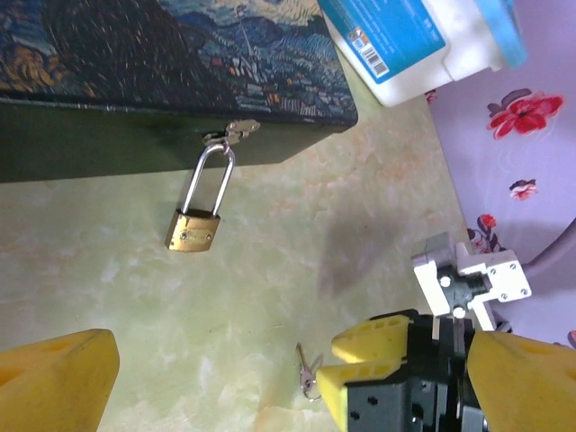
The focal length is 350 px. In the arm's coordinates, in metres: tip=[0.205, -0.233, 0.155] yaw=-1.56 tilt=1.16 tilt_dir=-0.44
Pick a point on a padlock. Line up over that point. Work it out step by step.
Padlock: at (193, 230)
Going straight down, the gripper lands at: (103, 353)
Offset right in the picture ≈ 0.030 m
Offset up in the picture ≈ 0.074 m
Picture right, in the arm's axes = (cos(yaw), sin(yaw)) = (cos(-1.56), sin(-1.56)) = (0.011, -1.000)
Picture up, in the arm's axes = (-sin(yaw), cos(yaw)) = (1.000, 0.011)
Move = offset right · picture right + offset up · picture up = 0.030 · (0.011, -1.000) + 0.074 · (1.000, 0.011) = (0.074, -0.029) m
New position = tip + move = (0.205, -0.233) + (0.074, -0.029) = (0.279, -0.262) m
Distance to move = √(0.074² + (-0.029)²) = 0.079 m
Lined up before the move (within 0.02 m)? 0.079 ≥ 0.02, so no
